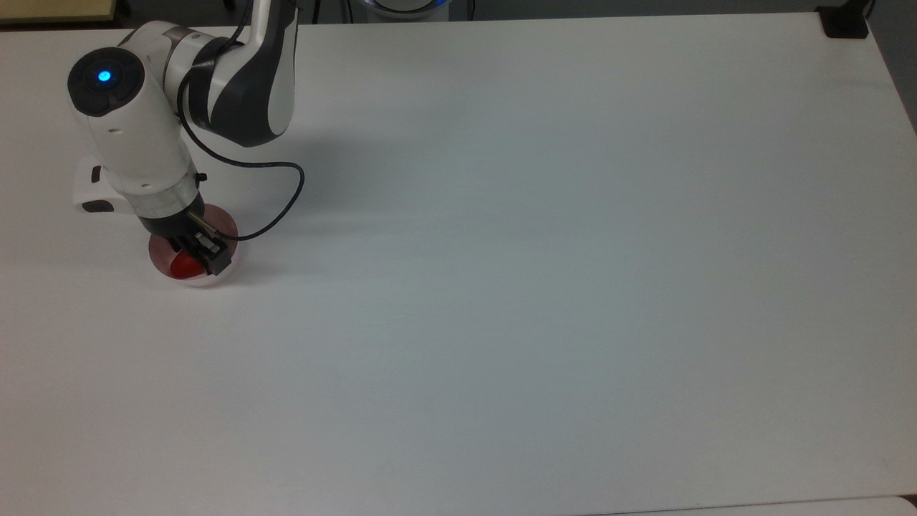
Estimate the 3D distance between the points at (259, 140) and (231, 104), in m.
0.052
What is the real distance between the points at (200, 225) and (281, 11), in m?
0.283
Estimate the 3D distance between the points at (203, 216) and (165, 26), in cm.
22.4
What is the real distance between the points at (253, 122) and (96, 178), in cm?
19.4
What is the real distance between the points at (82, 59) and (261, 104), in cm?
16.0
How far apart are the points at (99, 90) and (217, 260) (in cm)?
27.6
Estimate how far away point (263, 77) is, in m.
0.641
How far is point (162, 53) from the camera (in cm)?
63.1
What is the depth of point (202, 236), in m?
0.791
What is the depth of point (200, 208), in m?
0.765
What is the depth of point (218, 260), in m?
0.806
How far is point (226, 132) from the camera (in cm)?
66.7
